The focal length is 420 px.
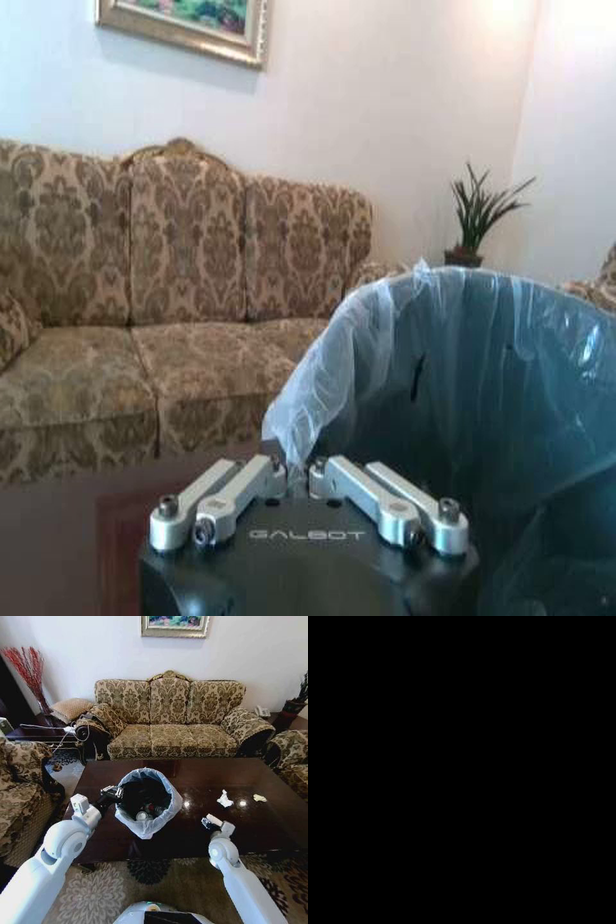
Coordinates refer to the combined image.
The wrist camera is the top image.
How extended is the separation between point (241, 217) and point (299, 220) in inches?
11.84

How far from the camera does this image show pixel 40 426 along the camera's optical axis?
3.497 feet

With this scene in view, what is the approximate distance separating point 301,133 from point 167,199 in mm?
937

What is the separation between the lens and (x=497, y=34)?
3.102 meters

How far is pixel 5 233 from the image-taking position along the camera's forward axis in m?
1.451

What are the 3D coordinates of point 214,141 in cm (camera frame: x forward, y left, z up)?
(214.5, 49.7, 65.1)

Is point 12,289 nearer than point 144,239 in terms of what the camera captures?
Yes

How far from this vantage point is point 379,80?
2.628 meters

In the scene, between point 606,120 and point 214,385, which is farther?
point 606,120

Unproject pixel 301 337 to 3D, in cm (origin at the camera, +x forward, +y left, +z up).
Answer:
(188.2, 3.9, -9.6)

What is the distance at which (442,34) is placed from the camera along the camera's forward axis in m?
2.823

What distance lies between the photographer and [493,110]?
3.225 metres

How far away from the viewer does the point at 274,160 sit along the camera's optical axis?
7.702ft

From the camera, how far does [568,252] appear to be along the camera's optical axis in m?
3.179

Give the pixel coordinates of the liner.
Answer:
(370, 374)

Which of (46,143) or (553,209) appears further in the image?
(553,209)

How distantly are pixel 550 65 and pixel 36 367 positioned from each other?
360.6 cm

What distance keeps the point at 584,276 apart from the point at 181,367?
293.2cm
